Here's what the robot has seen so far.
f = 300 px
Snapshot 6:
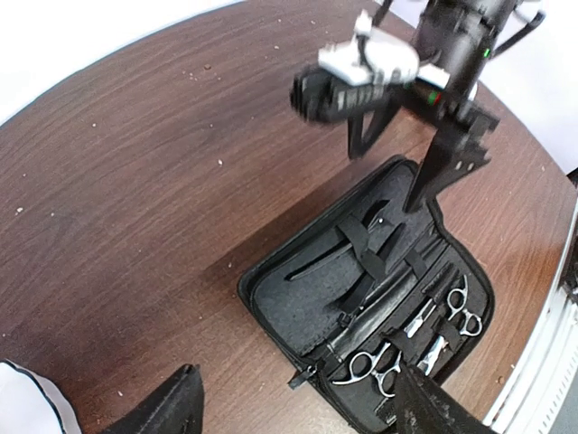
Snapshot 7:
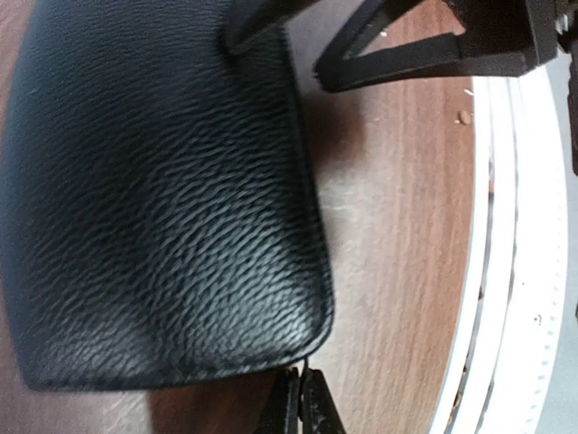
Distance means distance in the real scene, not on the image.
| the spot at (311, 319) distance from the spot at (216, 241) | 3.4 cm. |
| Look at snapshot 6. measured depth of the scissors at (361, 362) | 25.2 cm. |
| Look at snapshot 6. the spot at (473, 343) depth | 26.6 cm. |
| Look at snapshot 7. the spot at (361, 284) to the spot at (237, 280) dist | 5.8 cm. |
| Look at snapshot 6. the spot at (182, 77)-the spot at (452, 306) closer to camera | The spot at (452, 306). |
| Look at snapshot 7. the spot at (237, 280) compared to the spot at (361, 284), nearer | The spot at (237, 280). |
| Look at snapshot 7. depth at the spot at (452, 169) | 14.6 cm. |
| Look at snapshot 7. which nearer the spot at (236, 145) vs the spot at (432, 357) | The spot at (236, 145). |
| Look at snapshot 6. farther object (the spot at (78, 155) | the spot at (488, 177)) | The spot at (488, 177). |
